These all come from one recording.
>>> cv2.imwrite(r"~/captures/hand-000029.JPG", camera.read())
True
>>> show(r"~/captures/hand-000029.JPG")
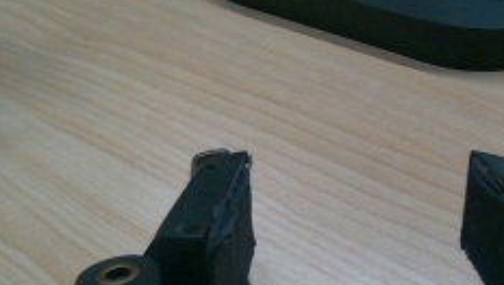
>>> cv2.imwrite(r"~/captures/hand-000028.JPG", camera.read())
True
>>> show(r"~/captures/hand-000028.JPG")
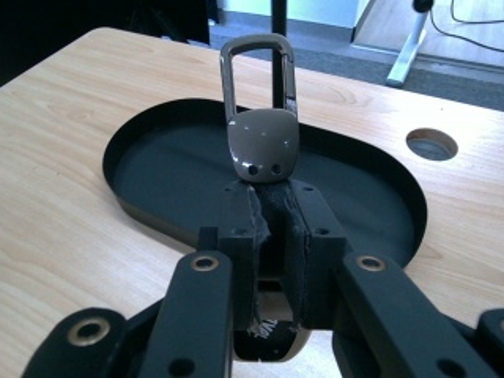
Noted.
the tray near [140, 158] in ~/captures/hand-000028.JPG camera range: 0.361 m
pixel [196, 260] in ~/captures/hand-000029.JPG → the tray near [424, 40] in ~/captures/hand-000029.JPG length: 0.234 m
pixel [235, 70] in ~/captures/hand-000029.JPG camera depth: 0.306 m
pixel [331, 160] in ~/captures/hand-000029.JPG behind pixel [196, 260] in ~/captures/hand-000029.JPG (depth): 0.171 m
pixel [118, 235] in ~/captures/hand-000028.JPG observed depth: 0.301 m
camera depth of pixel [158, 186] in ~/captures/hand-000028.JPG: 0.335 m
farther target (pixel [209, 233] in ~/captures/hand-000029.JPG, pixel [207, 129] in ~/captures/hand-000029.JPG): Pixel [207, 129] in ~/captures/hand-000029.JPG
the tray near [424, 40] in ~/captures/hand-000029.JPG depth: 0.265 m
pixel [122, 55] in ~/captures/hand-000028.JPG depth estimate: 0.506 m
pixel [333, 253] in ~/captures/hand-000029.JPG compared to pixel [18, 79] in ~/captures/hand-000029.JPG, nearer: Pixel [333, 253] in ~/captures/hand-000029.JPG
